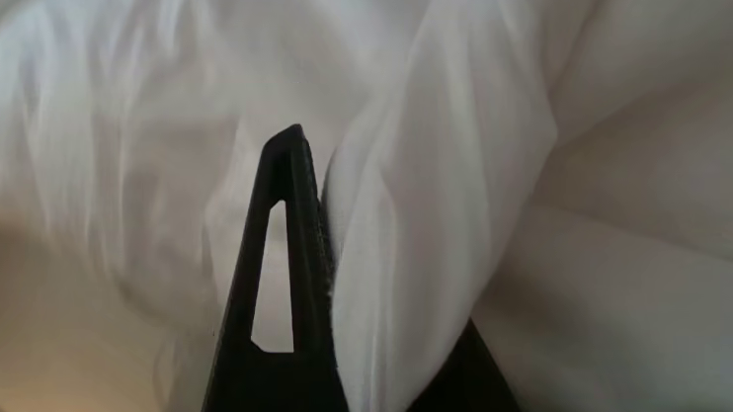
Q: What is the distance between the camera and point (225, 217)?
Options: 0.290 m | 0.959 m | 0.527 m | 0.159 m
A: 0.527 m
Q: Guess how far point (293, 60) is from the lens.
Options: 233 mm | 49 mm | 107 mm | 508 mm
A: 508 mm
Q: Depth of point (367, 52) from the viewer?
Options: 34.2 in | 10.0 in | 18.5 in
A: 18.5 in
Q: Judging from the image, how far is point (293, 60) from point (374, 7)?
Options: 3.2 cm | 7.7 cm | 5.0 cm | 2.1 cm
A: 7.7 cm
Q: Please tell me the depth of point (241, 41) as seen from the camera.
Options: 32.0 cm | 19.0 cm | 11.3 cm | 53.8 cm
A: 53.8 cm
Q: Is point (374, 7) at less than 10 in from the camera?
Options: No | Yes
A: No
